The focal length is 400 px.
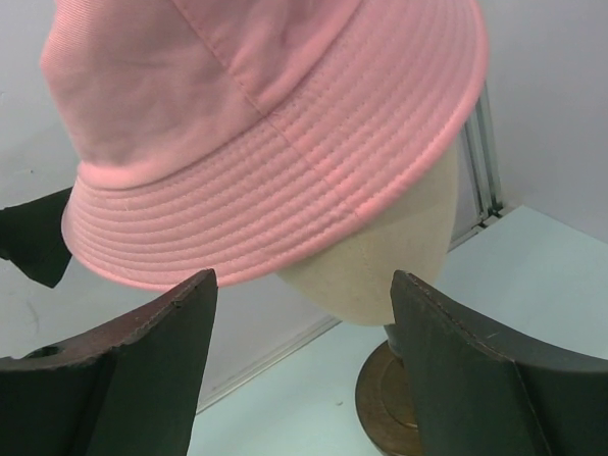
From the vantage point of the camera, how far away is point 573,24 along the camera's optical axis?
1.228 feet

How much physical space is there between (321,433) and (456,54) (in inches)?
16.12

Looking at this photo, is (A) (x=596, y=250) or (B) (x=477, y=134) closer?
(A) (x=596, y=250)

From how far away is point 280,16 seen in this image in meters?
0.146

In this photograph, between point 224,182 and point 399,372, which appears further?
point 399,372

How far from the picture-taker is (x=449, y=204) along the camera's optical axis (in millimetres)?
194

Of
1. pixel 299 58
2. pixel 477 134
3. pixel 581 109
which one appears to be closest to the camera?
pixel 299 58

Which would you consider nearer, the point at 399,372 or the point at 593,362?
the point at 593,362

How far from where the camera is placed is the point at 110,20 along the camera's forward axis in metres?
0.140

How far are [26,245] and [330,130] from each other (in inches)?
9.20

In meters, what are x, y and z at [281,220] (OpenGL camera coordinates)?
(-0.010, 0.003, -0.167)

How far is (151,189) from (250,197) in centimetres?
4.8

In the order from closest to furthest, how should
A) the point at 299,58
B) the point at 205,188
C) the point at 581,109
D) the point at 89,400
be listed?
the point at 89,400 < the point at 299,58 < the point at 205,188 < the point at 581,109

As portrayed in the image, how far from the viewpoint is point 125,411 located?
0.077m

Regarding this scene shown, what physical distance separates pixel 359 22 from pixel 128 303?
1.531 ft

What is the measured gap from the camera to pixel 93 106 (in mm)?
160

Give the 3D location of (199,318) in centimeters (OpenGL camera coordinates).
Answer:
(-3.4, -2.9, -12.8)

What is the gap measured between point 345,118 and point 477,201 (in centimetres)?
56.5

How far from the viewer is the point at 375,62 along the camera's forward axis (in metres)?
0.156

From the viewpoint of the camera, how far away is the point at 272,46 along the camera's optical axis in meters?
0.148

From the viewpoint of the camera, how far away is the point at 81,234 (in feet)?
0.701

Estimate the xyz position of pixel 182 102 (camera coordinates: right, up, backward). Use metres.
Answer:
(-0.048, 0.050, -0.158)

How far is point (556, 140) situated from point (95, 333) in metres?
0.530
